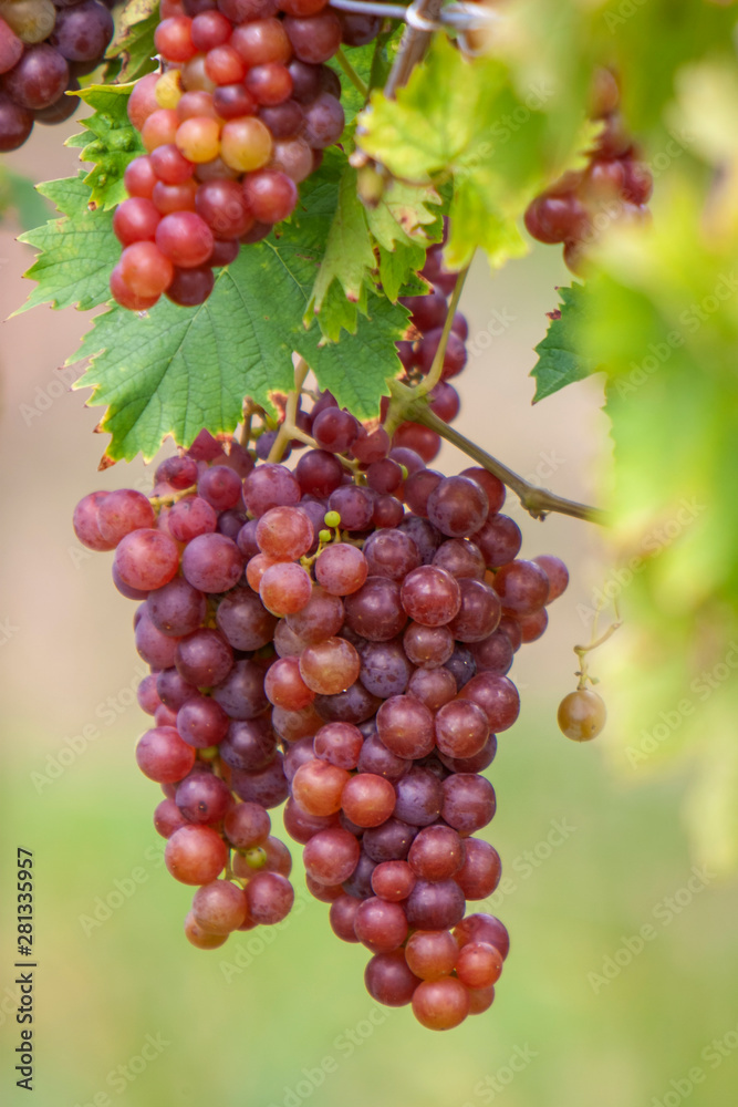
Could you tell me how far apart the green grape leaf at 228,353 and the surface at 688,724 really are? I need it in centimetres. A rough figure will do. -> 20 cm
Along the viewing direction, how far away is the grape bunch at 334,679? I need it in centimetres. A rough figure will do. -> 38 cm
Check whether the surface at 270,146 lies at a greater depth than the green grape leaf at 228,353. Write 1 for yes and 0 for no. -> 0
